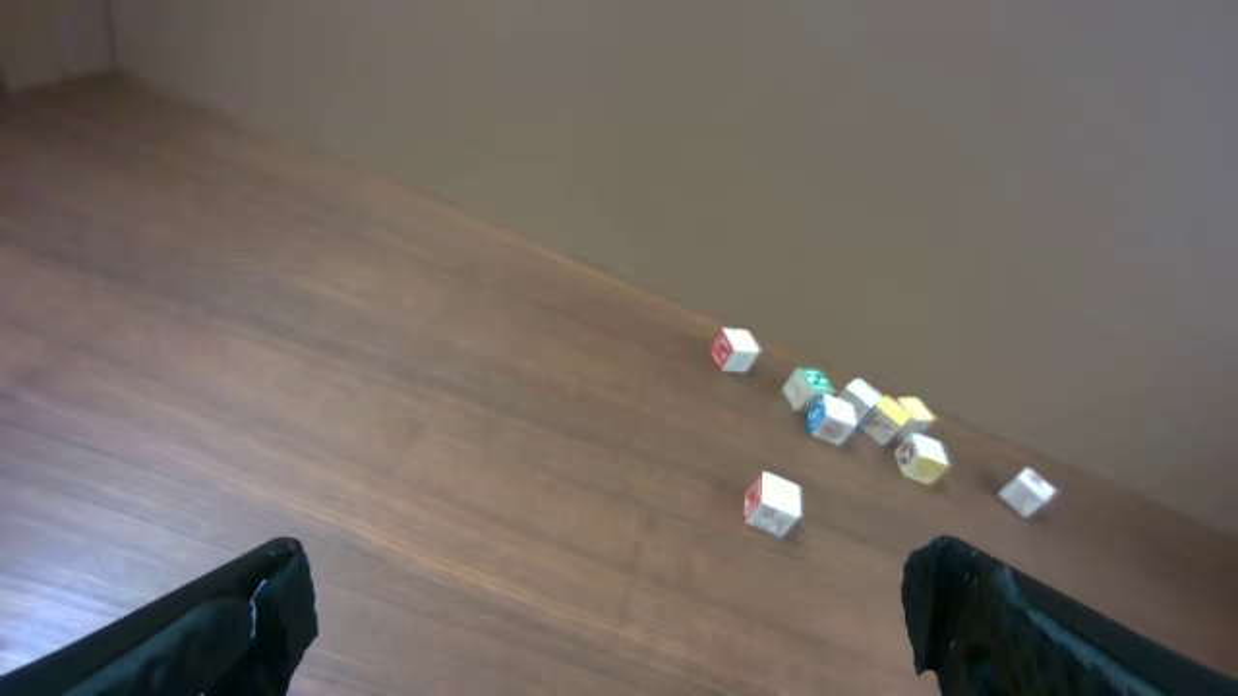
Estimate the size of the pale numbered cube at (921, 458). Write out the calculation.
True span ≈ 4.4 cm
Edge pixels: (903, 440), (939, 475)
Span in pixels = √((939 − 903)² + (475 − 440)²) = 50 px
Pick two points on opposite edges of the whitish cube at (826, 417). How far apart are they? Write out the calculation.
True span ≈ 4.4 cm
Edge pixels: (807, 410), (854, 428)
Span in pixels = √((854 − 807)² + (428 − 410)²) = 50 px
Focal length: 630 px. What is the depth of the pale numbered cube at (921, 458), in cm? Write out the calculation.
Depth = focal length × true span ÷ span in pixels = 630 × 4.4 ÷ 50 = 55.4 cm
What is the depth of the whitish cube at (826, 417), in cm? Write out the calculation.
Depth = focal length × true span ÷ span in pixels = 630 × 4.4 ÷ 50 = 55.4 cm
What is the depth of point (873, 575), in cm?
47.6
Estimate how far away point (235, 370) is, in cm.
40.4
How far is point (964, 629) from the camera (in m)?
0.086
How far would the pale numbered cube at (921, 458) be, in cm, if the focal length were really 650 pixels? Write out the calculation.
Depth = focal length × true span ÷ span in pixels = 650 × 4.4 ÷ 50 = 57.2 cm
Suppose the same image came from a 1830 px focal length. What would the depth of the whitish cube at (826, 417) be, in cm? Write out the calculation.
Depth = focal length × true span ÷ span in pixels = 1830 × 4.4 ÷ 50 = 161.0 cm
